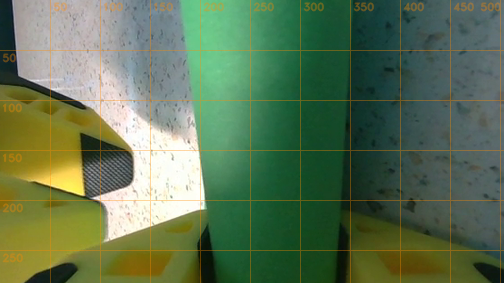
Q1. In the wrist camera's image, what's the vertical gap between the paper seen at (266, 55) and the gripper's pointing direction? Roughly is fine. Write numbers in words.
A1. Five centimetres up

